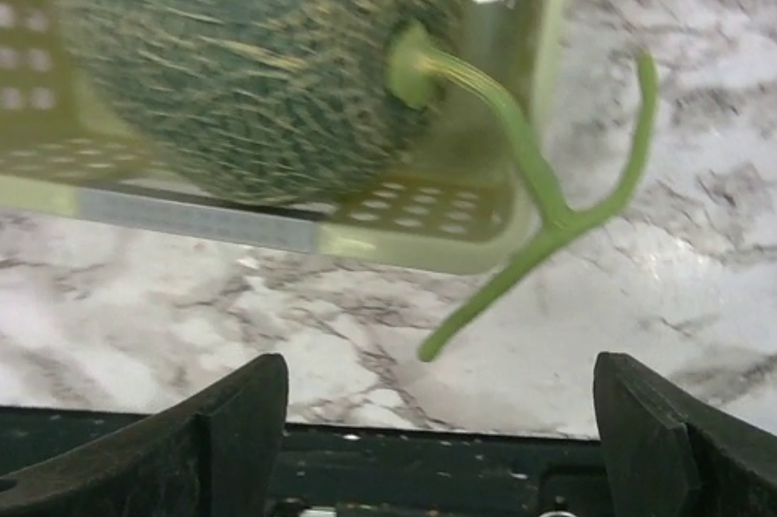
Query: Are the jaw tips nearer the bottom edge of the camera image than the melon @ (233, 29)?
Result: yes
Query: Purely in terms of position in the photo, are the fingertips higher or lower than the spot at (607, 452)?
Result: higher
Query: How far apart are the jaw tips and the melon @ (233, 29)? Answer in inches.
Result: 3.6 inches
